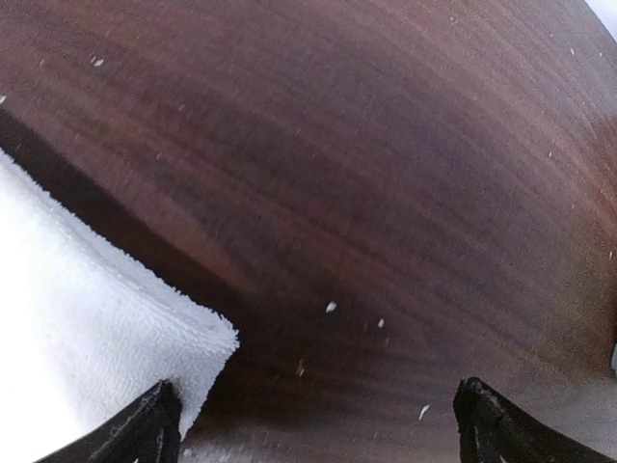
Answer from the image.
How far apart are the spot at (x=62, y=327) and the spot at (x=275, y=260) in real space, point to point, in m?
I'd say 0.080 m.
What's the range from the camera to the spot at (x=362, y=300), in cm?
The depth is 11.8 cm.
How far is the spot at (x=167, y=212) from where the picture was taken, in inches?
Roughly 4.0 in.
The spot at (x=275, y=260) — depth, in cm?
11.1 cm or so.
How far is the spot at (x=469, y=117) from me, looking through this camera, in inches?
Depth: 5.6 in.
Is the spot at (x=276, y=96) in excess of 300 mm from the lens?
no
